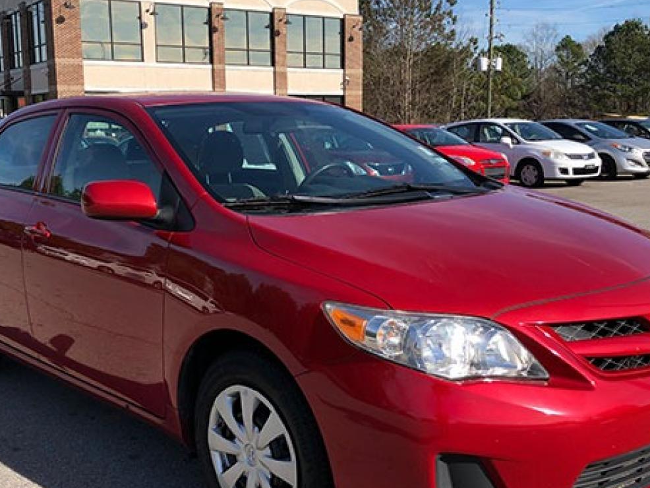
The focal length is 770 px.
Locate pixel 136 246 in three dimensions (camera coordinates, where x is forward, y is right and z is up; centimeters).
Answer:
(319, -78, -1)

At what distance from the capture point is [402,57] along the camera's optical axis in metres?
47.2

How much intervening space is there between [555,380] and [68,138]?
275cm

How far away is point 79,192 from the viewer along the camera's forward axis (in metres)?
3.72

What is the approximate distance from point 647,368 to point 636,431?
8.4 inches

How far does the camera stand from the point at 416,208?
124 inches

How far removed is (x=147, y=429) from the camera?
401cm

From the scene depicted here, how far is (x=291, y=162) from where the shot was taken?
3549 millimetres

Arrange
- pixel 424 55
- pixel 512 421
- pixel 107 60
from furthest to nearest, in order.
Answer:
pixel 424 55 > pixel 107 60 > pixel 512 421

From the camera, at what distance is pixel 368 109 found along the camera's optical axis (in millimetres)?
48807

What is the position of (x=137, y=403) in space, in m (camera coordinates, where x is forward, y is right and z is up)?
(3.31, -0.81, -0.69)

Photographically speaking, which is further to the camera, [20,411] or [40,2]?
[40,2]

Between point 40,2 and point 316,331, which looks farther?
point 40,2

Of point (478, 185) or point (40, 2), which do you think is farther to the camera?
point (40, 2)

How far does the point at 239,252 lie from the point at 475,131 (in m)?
16.1

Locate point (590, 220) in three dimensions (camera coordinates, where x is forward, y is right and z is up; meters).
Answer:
(3.31, 1.13, 0.10)

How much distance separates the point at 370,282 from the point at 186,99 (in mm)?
1807

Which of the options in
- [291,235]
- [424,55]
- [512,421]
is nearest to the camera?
[512,421]

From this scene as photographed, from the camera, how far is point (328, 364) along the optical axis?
2.42 metres

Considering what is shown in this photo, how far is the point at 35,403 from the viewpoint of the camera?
439cm

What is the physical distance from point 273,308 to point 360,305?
1.09ft

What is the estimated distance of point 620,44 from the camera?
6027 cm

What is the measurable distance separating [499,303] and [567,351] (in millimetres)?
248
